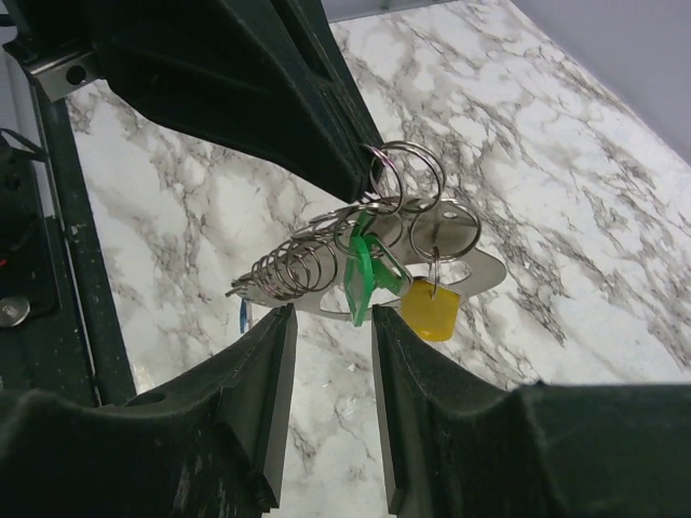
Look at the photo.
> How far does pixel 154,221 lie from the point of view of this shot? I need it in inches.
Somewhere near 17 in.
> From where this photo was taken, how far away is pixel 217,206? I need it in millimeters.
452 mm or so.
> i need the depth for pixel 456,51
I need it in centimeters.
Pixel 456,51 sits about 63 cm away.
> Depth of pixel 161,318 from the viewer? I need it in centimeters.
Roughly 39 cm from the viewpoint.
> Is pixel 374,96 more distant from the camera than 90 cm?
no
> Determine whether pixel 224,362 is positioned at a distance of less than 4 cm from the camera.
no
